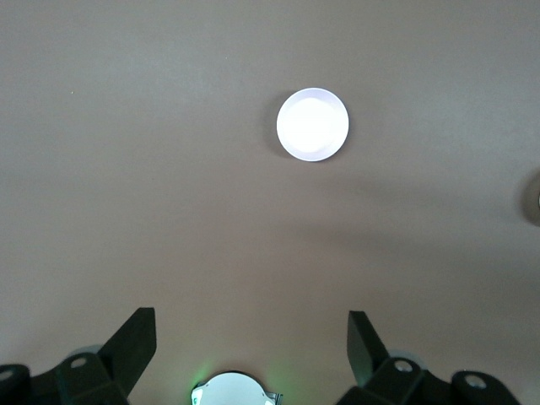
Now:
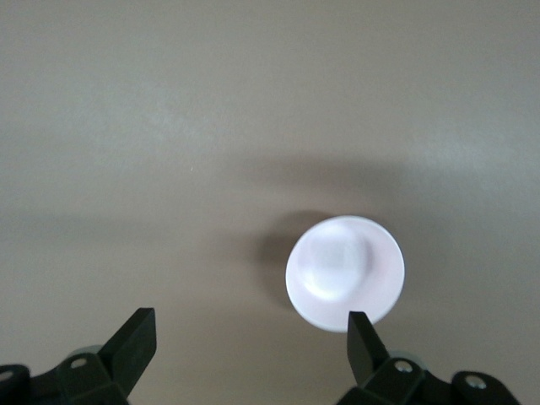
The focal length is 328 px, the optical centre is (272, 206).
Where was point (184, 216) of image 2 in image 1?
[219, 90]
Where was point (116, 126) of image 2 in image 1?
[182, 30]
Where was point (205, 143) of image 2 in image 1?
[235, 44]
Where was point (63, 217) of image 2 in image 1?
[147, 85]
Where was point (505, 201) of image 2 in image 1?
[422, 95]
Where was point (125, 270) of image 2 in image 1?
[181, 122]
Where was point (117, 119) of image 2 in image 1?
[184, 25]
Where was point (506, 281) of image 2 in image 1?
[420, 150]
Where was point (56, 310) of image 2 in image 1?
[139, 144]
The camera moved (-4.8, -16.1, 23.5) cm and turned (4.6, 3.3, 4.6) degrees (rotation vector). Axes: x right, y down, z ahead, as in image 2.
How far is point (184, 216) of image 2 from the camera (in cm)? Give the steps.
In image 1: (219, 90)
Lens distortion: small
Without the rotation = (219, 90) rotated by (-4.6, -3.3, -4.6) degrees = (193, 123)
Parallax in y = 123 − 216 = -93 px
Pixels from centre = 123 − 206 = -83 px
Depth = (focal length × move down − pixels from centre × move ahead) / parallax = (328 × (-16.1) − (-83) × 23.5) / (-93) = (-5280.8 − (-1950.5)) / (-93) = -3330.3 / (-93) = 35.8 cm
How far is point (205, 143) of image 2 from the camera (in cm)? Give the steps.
In image 1: (235, 44)
Lens distortion: small
Without the rotation = (235, 44) rotated by (-4.6, -3.3, -4.6) degrees = (206, 78)
Parallax in y = 78 − 143 = -65 px
Pixels from centre = 78 − 206 = -128 px
Depth = (focal length × move down − pixels from centre × move ahead) / parallax = (328 × (-16.1) − (-128) × 23.5) / (-65) = (-5280.8 − (-3008)) / (-65) = -2272.8 / (-65) = 35.0 cm
